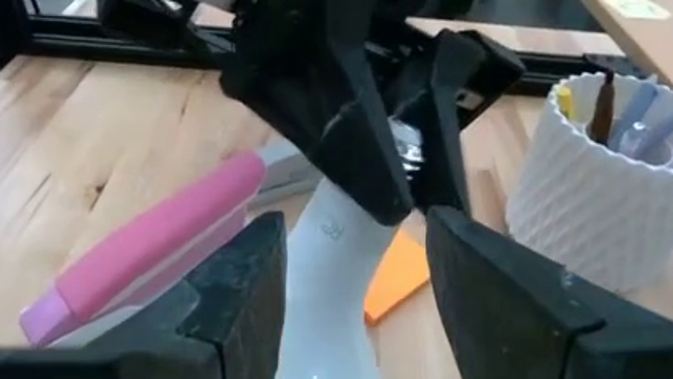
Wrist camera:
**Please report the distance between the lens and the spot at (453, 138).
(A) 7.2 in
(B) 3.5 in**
(A)

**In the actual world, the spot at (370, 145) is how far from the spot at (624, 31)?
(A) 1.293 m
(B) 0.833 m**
(B)

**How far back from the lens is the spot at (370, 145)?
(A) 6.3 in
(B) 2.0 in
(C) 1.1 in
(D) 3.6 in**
(A)

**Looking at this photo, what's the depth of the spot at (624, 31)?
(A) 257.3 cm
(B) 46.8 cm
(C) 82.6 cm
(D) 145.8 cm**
(C)

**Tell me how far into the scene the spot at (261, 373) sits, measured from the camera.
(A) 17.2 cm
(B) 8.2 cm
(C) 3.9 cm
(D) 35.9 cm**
(B)

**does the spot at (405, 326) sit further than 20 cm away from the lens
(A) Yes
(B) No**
(A)

